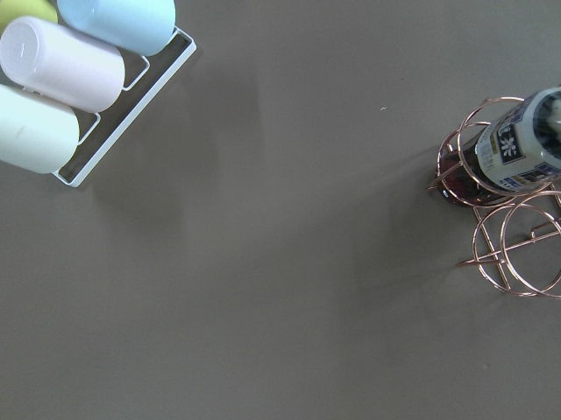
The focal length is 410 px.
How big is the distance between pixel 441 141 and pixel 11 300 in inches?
20.30

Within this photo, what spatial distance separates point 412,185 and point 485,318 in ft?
0.515

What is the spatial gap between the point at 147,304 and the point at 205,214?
0.117 m

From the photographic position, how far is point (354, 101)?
0.471 meters

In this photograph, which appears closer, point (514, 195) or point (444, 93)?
point (514, 195)

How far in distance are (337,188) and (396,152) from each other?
0.255 ft

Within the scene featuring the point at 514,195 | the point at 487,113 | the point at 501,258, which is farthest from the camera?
the point at 487,113

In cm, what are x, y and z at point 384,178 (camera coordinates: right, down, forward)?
(11.5, -3.8, 45.4)

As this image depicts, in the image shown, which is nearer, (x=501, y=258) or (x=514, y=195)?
(x=514, y=195)

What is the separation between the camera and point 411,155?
456 millimetres

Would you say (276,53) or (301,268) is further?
(276,53)

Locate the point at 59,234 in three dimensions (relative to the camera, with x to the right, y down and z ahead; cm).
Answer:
(-25.5, 2.5, 46.8)

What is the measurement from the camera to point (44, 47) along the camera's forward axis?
341 millimetres

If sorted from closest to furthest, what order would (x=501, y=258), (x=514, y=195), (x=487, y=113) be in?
(x=514, y=195)
(x=501, y=258)
(x=487, y=113)

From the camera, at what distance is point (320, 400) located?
0.420m

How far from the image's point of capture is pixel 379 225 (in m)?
0.446

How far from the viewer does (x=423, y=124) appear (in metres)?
0.461

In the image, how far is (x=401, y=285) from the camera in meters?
0.434

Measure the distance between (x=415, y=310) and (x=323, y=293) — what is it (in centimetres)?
9.7

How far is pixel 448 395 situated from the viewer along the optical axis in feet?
1.355

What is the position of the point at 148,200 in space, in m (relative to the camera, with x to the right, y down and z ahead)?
(-0.152, -0.013, 0.468)

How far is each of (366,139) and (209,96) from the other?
191mm

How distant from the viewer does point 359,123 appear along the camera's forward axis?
1.530 ft
